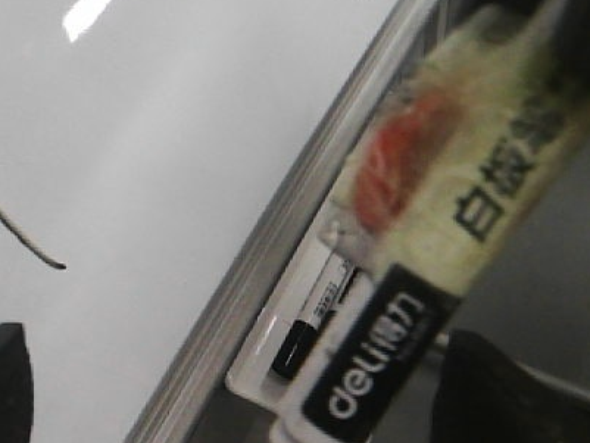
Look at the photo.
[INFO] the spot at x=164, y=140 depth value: 10.3 in.
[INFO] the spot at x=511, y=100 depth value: 4.1 in.
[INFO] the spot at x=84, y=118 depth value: 9.7 in.
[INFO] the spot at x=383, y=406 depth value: 4.5 in.
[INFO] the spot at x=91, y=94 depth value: 9.8 in.
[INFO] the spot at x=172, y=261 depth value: 10.2 in.
